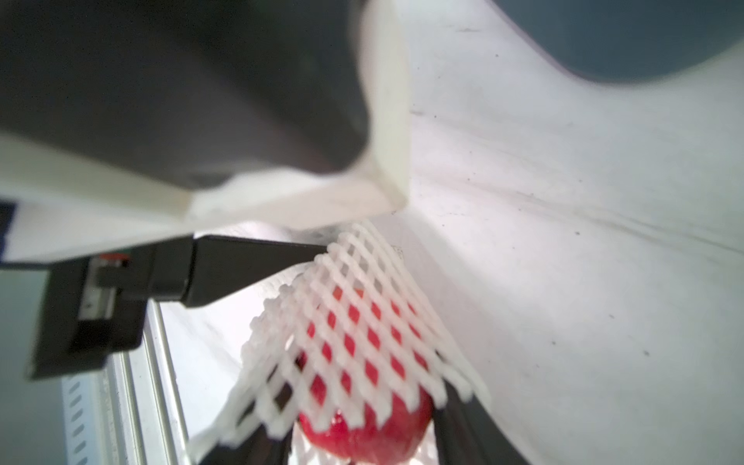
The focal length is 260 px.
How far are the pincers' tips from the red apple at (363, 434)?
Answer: Roughly 20 millimetres.
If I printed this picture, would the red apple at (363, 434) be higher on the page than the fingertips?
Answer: No.
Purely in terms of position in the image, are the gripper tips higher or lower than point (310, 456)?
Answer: Higher.
